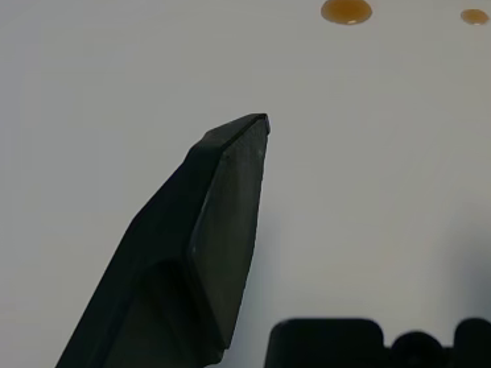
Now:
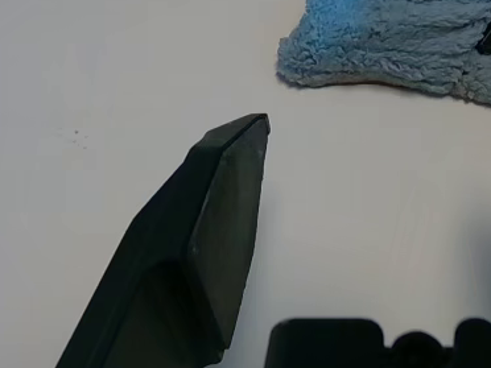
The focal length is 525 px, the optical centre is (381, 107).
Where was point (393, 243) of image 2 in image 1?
[386, 247]
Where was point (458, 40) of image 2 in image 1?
moved
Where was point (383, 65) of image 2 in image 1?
moved
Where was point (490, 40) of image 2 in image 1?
moved
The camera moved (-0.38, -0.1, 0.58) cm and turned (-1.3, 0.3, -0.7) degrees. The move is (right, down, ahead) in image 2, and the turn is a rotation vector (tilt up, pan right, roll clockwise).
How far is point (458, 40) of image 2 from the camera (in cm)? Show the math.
In image 1: it moved, so can't triangulate
Depth by eye ≈ 20.0 cm
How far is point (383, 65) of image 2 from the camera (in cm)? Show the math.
In image 1: it moved, so can't triangulate
Depth by eye ≈ 20.5 cm
